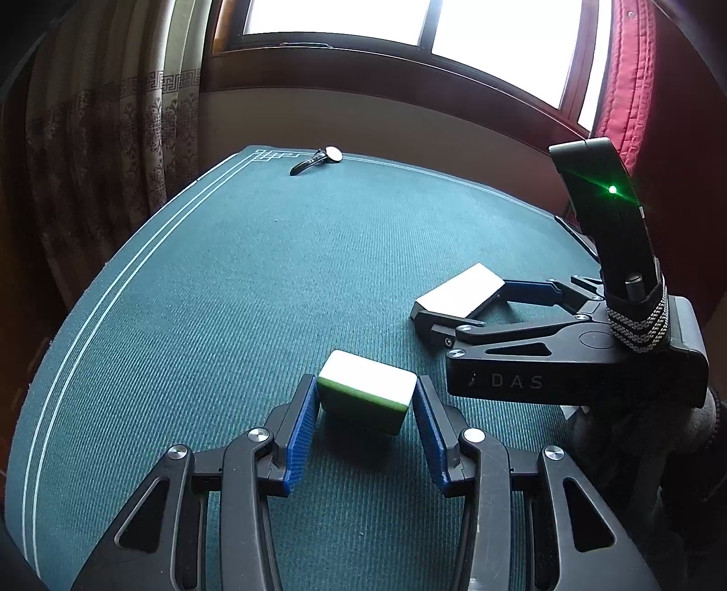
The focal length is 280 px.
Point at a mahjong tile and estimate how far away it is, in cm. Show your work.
Location: (367, 391)
Endpoints: (317, 378), (409, 407)
Size in pixels = √((409 − 317)² + (407 − 378)²) = 96 px
True size ≈ 3.7 cm
Depth = focal length × true size ÷ size in pixels = 280 × 3.7 ÷ 96 = 10.8 cm
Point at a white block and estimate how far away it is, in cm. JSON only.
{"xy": [459, 291], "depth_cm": 19.0}
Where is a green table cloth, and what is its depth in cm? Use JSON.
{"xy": [218, 282], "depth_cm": 17.8}
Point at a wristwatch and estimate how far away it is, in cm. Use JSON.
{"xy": [325, 157], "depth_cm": 37.6}
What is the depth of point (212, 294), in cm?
16.9
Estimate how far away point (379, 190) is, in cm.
34.2
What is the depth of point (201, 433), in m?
0.107
